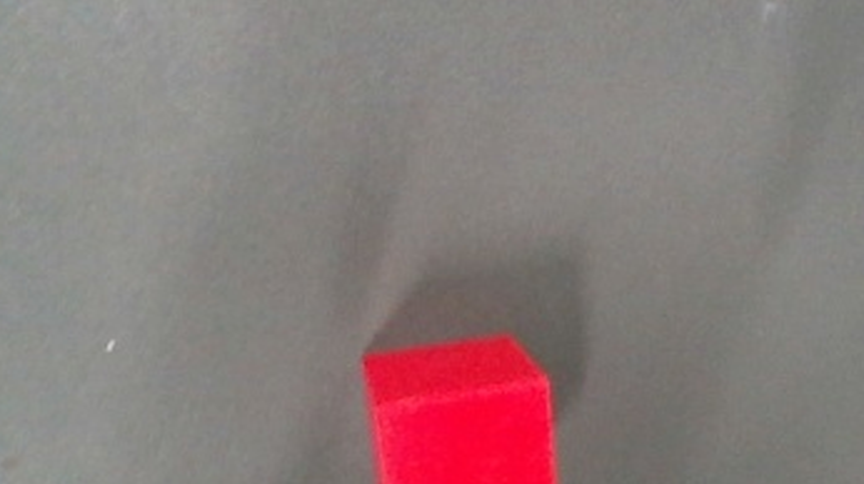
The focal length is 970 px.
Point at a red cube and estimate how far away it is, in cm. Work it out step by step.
Pixel: (460, 410)
Endpoints: (378, 461), (549, 437)
Size in pixels = √((549 − 378)² + (461 − 437)²) = 173 px
Actual size ≈ 3.2 cm
Distance from the camera = focal length × actual size ÷ size in pixels = 970 × 3.2 ÷ 173 = 17.9 cm
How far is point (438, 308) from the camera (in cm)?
21.5
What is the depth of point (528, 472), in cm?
18.2
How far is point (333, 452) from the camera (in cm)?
21.5
